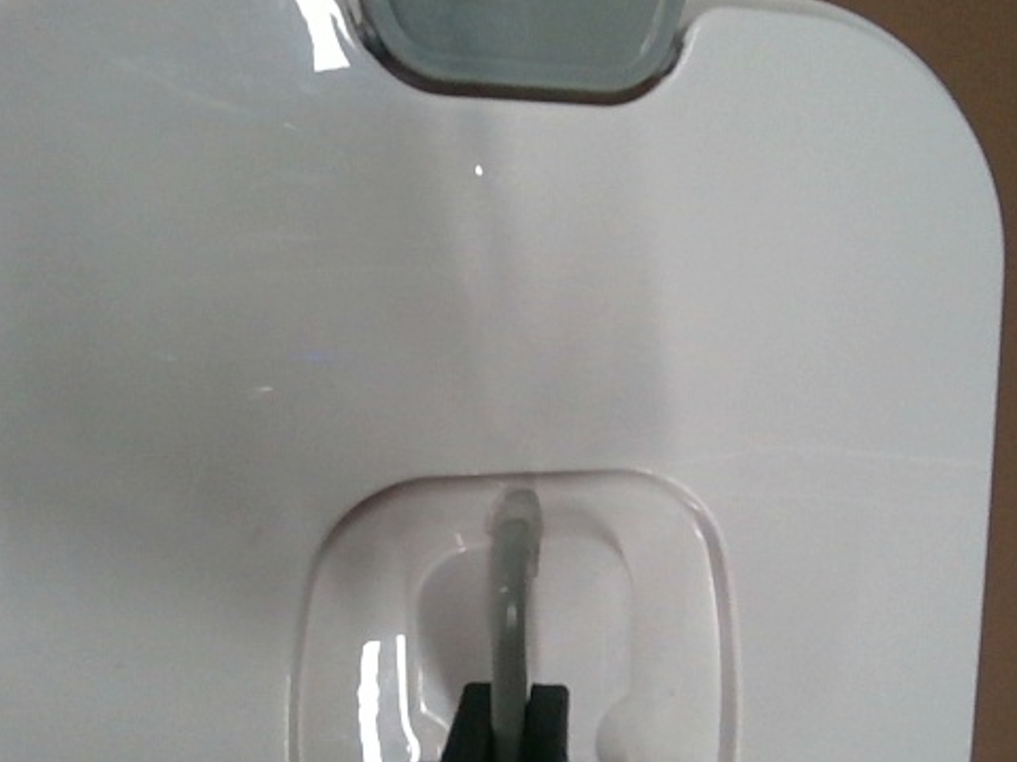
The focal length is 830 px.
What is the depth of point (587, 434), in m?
0.165
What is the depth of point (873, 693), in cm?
18.3
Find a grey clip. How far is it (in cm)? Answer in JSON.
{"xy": [519, 15], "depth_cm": 14.5}
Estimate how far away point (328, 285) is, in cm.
15.2
